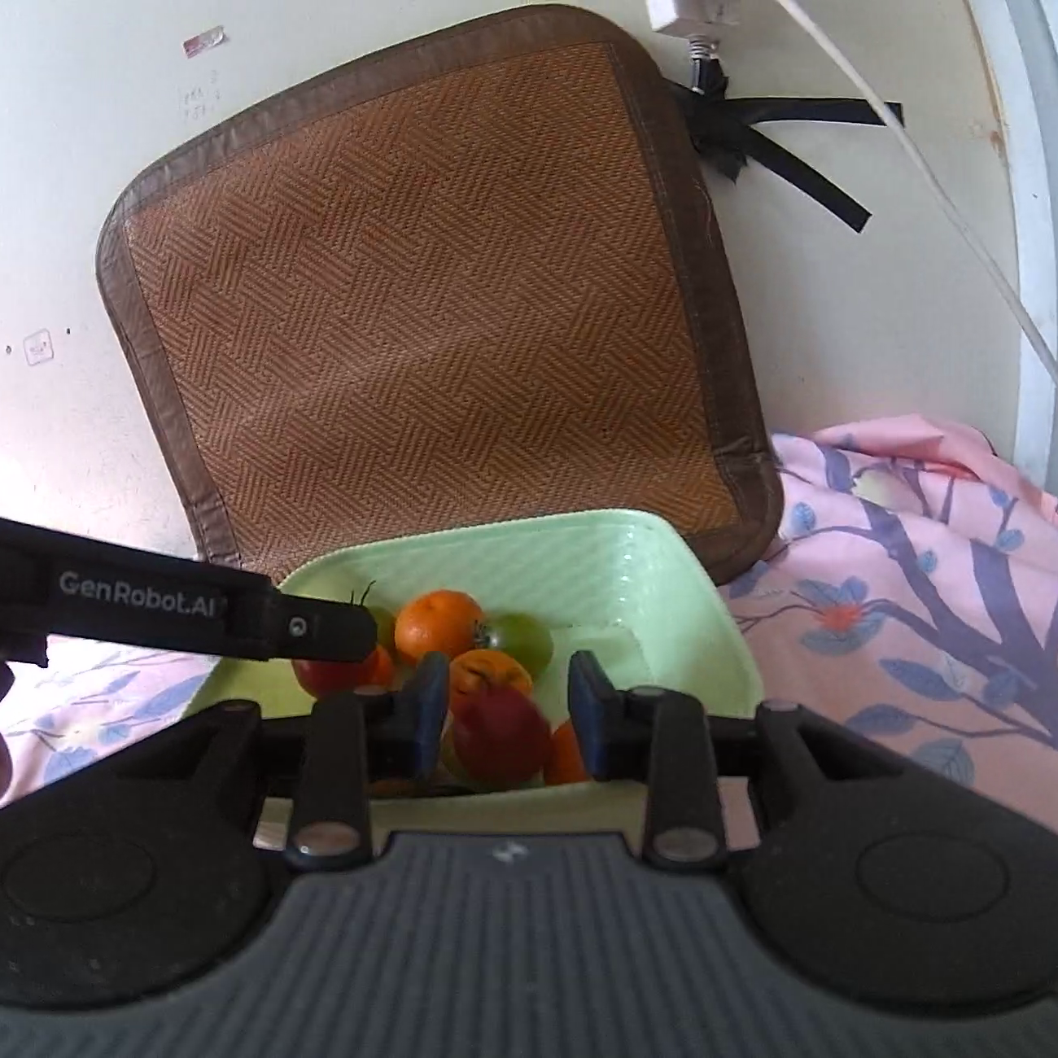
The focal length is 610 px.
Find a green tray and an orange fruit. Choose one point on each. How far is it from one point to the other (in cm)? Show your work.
Green tray: at (611, 582), depth ≈ 26.2 cm
Orange fruit: at (439, 622), depth ≈ 24.0 cm
Gap in the image plane ≈ 7.4 cm
Depth gap = 26.2 - 24.0 = 2.2 cm
Straight-line distance = sqrt(gap in the image plane^2 + depth gap^2) = sqrt(7.4^2 + 2.2^2) = 7.7 cm
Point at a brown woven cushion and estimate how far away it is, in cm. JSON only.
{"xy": [435, 288], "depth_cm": 31.6}
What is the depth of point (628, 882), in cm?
5.0
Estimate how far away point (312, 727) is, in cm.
8.0
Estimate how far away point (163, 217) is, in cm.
30.0
